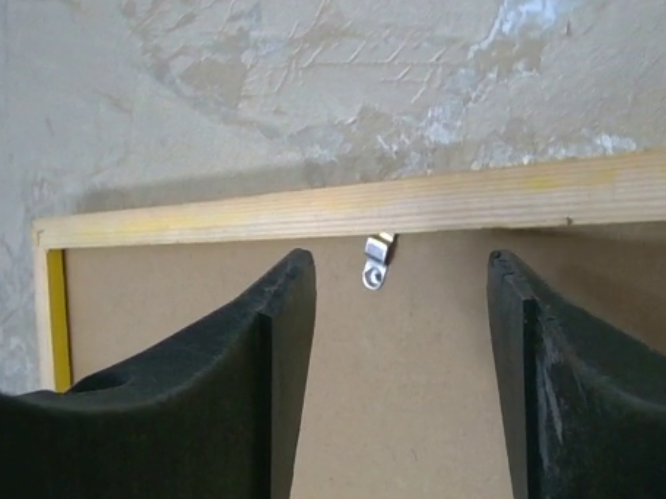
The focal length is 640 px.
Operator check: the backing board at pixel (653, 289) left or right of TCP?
Right, I think.

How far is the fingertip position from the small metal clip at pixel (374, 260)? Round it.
5 cm in a straight line.

